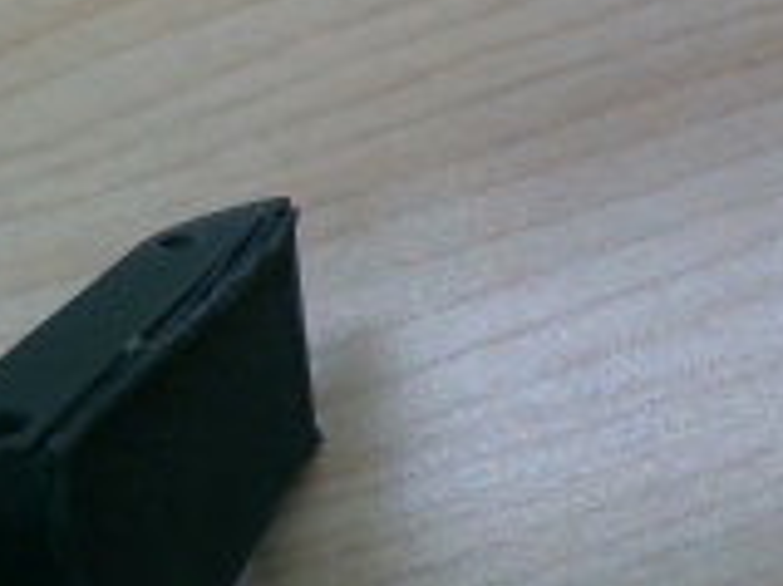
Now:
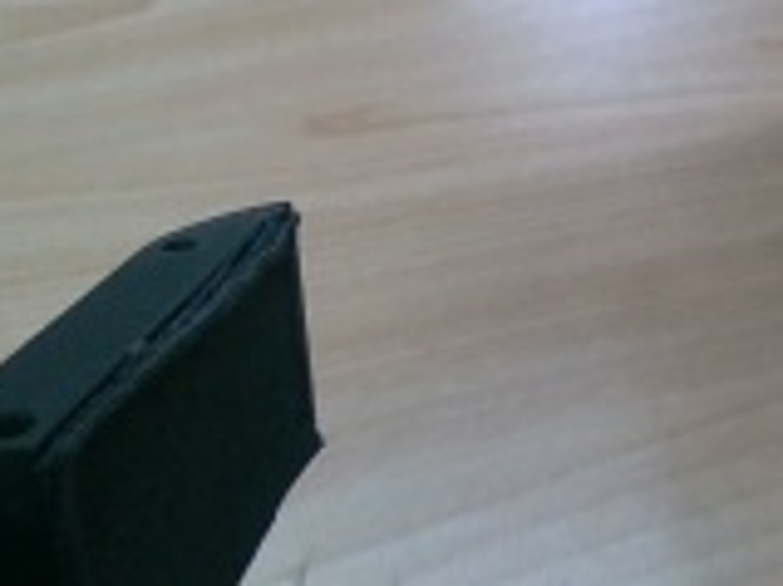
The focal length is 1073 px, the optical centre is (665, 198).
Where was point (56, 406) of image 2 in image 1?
on the gripper
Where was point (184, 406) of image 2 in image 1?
on the gripper
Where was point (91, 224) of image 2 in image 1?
out of view
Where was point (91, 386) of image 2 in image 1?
on the gripper
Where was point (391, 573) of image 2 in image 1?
out of view
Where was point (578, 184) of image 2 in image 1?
out of view
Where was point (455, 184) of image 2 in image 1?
out of view
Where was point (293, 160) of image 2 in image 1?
out of view
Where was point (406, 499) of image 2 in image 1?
out of view
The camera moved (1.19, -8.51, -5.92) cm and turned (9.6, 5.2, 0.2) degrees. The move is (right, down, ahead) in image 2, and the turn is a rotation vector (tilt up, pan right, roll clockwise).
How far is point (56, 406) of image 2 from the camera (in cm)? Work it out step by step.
Match in image 1: it moves with the camera, so can't triangulate
Depth by eye ~ 6.2 cm
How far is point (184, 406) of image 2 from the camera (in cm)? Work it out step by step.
Match in image 1: it moves with the camera, so can't triangulate
Depth by eye ~ 7.0 cm
